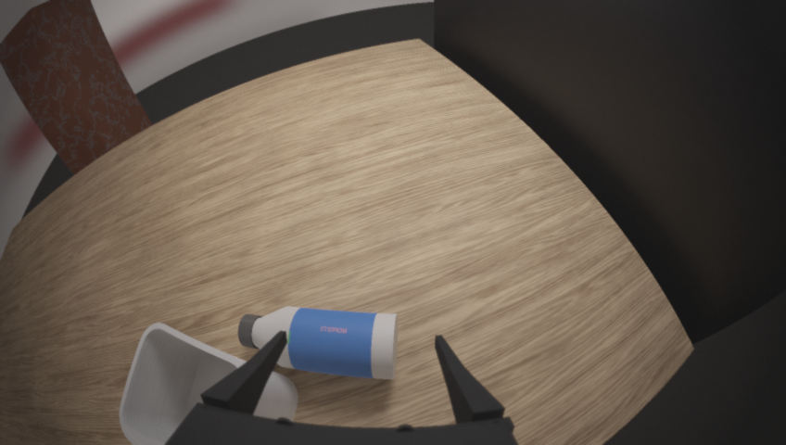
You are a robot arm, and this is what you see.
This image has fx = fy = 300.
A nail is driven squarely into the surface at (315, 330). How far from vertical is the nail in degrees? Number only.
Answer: 5
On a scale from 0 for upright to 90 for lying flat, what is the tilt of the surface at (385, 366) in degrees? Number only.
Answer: 43
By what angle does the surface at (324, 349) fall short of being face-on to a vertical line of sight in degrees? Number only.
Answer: 24
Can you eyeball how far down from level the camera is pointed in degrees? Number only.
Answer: 54
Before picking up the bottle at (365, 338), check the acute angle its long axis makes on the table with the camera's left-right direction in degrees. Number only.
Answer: 3
